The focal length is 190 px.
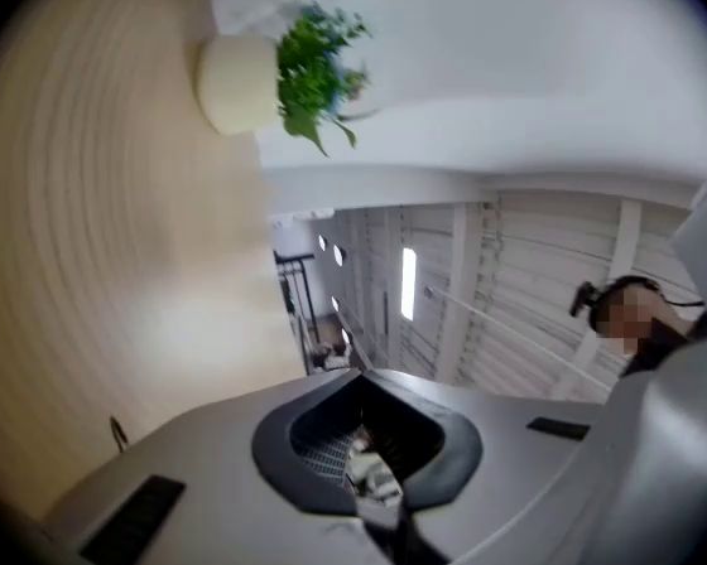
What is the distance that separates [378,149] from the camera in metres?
0.78

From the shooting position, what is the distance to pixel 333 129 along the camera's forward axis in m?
0.51

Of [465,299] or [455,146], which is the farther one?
[465,299]

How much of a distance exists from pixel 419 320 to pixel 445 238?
1631 mm

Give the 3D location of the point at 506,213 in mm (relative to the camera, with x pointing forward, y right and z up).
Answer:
(1645, 1661, 737)

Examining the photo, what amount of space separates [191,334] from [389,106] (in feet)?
1.99

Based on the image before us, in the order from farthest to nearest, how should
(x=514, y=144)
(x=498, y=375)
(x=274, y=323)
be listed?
(x=498, y=375)
(x=514, y=144)
(x=274, y=323)

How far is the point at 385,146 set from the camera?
74.8 centimetres

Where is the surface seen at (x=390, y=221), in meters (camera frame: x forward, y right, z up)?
(3.634, 0.741, 1.223)

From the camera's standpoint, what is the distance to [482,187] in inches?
58.62

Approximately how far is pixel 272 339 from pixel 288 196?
98.9cm

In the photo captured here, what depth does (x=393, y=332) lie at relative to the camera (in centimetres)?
417.9

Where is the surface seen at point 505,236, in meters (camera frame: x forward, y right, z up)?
(1.732, 1.685, 0.500)

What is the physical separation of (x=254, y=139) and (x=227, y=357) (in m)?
0.56

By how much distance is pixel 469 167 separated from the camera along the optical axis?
111.9 centimetres

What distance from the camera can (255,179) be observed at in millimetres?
447

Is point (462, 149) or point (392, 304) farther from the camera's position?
point (392, 304)

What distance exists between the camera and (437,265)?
287.0 centimetres

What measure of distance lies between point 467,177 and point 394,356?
398.0 centimetres

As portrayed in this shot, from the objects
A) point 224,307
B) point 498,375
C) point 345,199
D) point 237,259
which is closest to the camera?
point 224,307

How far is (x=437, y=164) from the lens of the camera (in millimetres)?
1104

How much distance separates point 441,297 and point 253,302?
2.98 m

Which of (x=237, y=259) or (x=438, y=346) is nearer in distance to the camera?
(x=237, y=259)
